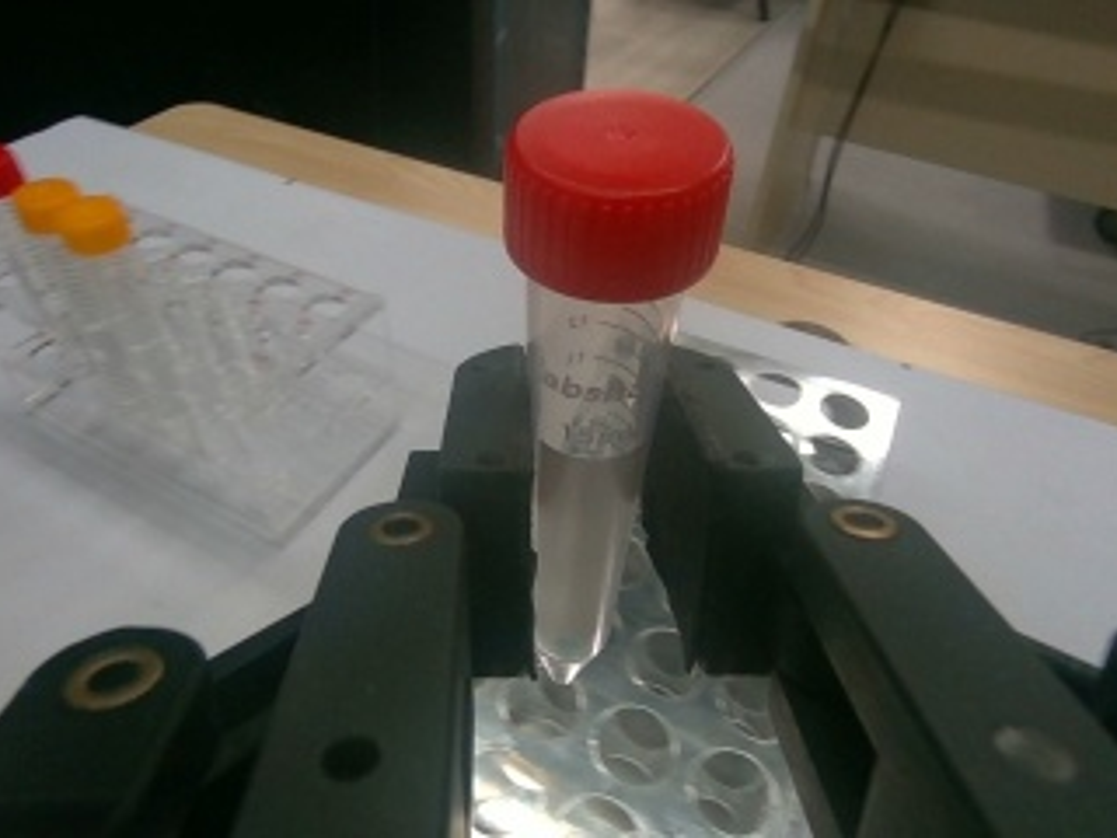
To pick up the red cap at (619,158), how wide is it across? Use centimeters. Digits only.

1.7

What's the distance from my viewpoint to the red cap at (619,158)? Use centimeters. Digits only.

5.7

